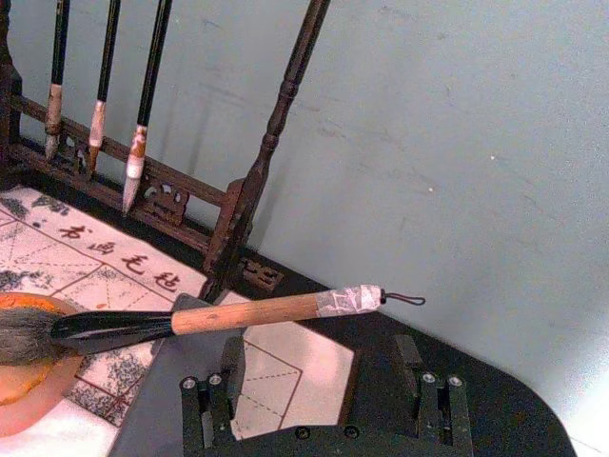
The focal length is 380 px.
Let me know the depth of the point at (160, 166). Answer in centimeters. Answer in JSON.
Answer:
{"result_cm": 32.0}
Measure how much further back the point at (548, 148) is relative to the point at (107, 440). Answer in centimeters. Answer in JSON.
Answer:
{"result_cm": 13.0}
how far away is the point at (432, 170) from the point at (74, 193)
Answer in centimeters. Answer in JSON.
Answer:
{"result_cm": 39.2}
